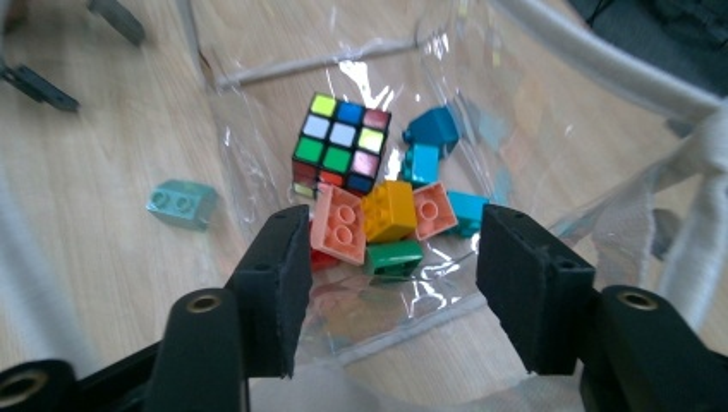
The puzzle cube at column 342, row 136 measures 5.4 cm across.
The teal block at column 182, row 201 appears at a camera distance of 24.6 cm.
